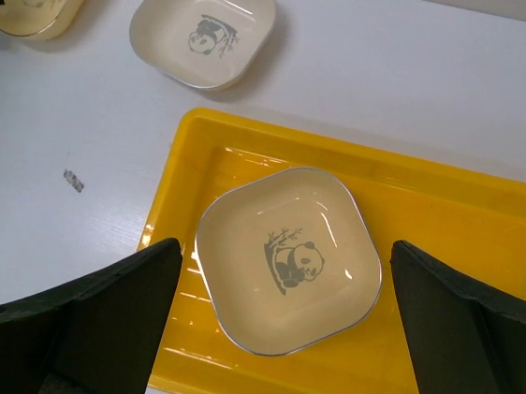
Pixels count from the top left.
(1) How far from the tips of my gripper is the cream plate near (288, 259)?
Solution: 19.1 cm.
